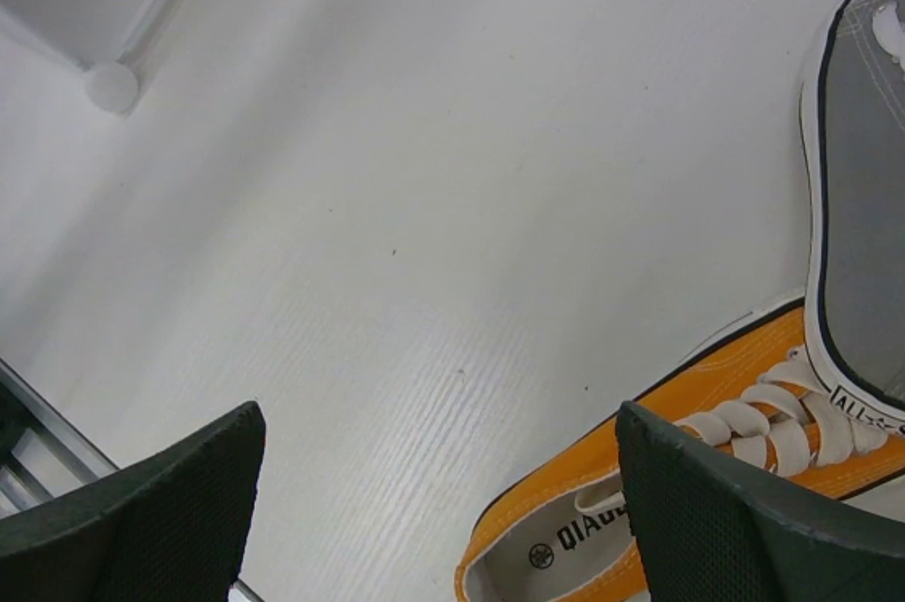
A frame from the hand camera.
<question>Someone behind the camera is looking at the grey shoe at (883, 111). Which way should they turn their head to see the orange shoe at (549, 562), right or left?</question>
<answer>Left.</answer>
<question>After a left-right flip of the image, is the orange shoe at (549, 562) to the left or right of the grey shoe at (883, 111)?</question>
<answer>Right.</answer>
